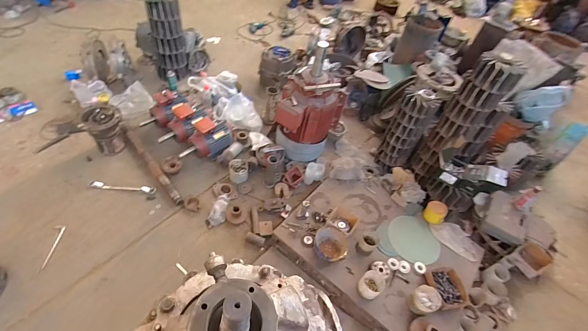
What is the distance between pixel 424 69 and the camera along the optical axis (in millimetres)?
2150

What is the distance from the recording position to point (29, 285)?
4.311 feet

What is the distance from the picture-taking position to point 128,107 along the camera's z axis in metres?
2.110

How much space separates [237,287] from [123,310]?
102.2cm

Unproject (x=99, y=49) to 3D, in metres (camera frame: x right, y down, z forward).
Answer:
(-1.448, -0.864, 2.197)

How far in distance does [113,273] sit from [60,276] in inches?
9.00

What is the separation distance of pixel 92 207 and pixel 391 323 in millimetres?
1647

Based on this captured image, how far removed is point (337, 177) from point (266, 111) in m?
0.788

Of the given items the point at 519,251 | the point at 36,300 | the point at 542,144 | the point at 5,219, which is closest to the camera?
the point at 36,300

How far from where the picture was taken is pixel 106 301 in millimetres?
1296

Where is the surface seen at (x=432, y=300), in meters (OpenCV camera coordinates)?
(0.636, 0.623, 1.359)

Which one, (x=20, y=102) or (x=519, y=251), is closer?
(x=519, y=251)

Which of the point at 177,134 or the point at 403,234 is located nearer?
the point at 403,234

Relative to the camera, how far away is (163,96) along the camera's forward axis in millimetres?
1950

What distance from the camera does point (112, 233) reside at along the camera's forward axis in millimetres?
1551

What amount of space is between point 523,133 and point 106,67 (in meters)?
3.184

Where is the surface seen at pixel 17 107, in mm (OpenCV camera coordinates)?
(-1908, -403, 2038)

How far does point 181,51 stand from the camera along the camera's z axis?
2378 millimetres

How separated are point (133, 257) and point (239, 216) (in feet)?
1.810

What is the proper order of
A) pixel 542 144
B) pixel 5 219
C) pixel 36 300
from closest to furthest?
pixel 36 300 → pixel 5 219 → pixel 542 144

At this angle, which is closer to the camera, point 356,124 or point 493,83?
point 493,83

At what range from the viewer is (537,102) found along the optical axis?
202.2 cm

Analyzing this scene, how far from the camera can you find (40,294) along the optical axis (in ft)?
4.252
